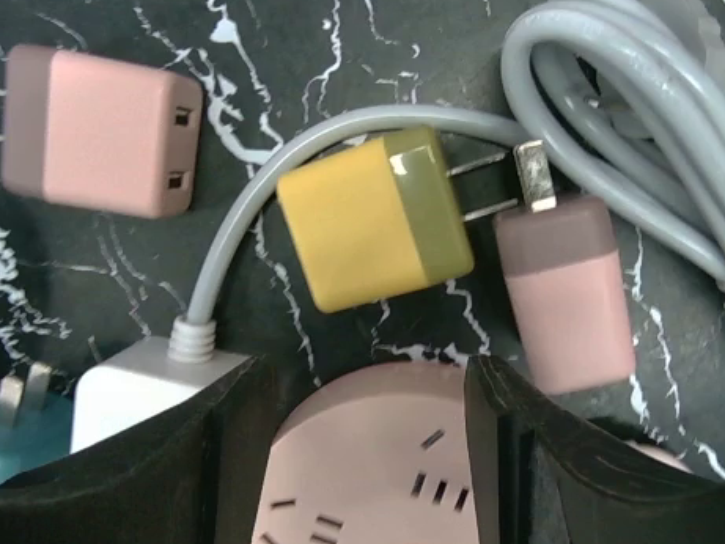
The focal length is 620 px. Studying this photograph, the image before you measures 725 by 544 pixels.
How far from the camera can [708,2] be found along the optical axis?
0.164 metres

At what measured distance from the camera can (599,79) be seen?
151 mm

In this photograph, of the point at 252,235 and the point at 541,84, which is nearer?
the point at 541,84

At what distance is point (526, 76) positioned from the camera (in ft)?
0.478

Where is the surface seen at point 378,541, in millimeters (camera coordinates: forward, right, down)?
(173, 5, 77)

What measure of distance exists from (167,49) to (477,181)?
0.330 ft

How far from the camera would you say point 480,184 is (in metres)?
0.182

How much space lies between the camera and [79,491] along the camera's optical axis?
2.64 inches

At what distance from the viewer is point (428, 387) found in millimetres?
170

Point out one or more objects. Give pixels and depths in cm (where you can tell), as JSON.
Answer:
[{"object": "pink plug", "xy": [568, 299], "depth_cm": 14.2}, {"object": "yellow plug", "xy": [373, 220], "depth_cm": 16.2}, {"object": "grey cord", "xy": [655, 134]}]

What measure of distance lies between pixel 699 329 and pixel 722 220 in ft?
0.169

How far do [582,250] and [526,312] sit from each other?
2.0 cm

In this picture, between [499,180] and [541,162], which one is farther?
[499,180]

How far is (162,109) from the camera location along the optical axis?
16.8cm

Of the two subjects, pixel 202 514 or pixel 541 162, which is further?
pixel 541 162

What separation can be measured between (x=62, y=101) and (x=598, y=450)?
158 mm

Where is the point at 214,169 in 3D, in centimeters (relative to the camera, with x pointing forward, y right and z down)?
(19.4, -4.5, -3.1)

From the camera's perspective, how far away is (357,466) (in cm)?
17.0
